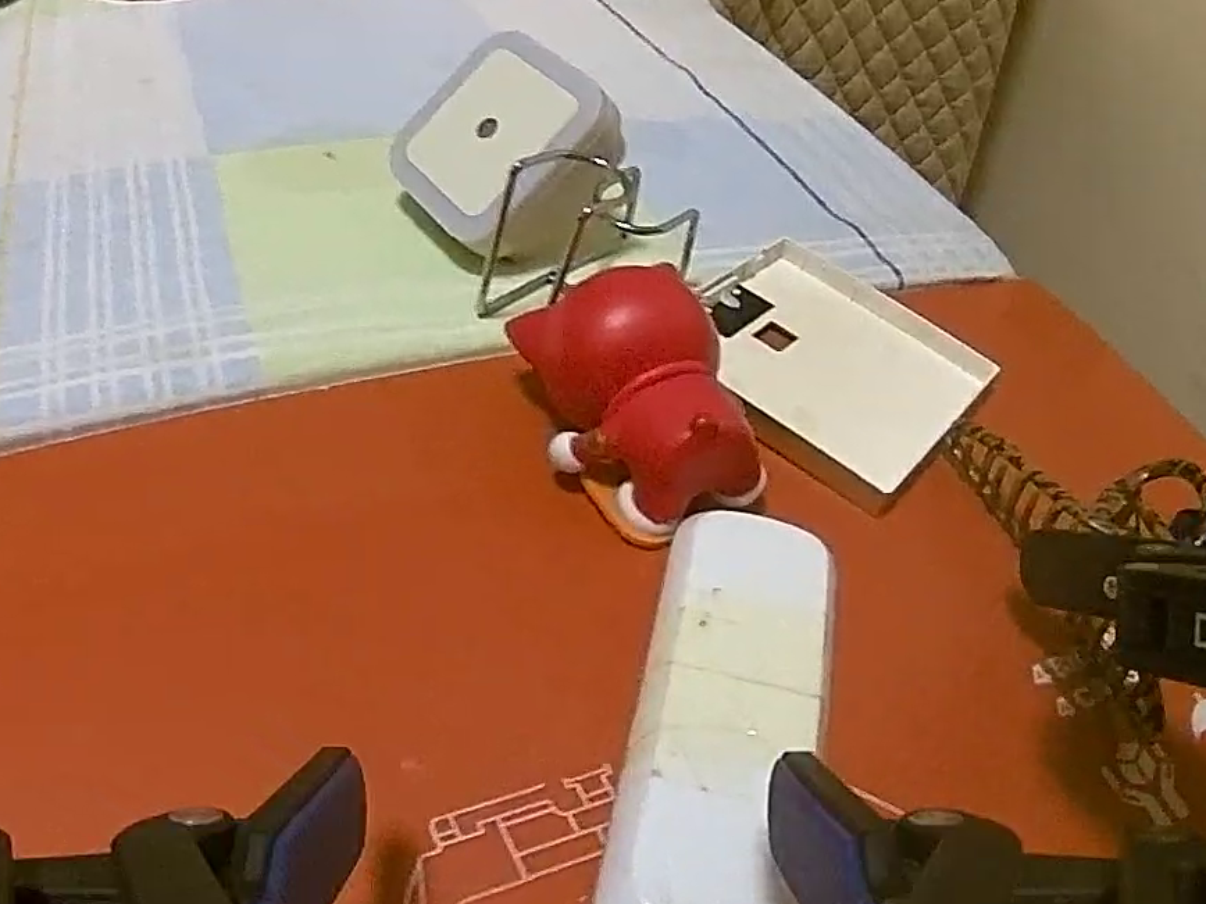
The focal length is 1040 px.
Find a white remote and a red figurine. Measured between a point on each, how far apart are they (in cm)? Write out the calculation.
White remote: pixel (687, 899), depth ≈ 17.3 cm
Red figurine: pixel (625, 353), depth ≈ 24.7 cm
Difference in the image plane ≈ 10.7 cm
Depth difference = 24.7 - 17.3 = 7.4 cm
Distance = √(difference in the image plane² + depth difference²) = √(10.7² + 7.4²) = 13.0 cm
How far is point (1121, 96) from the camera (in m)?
0.763
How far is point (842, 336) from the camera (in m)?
0.322
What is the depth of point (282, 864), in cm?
10.3
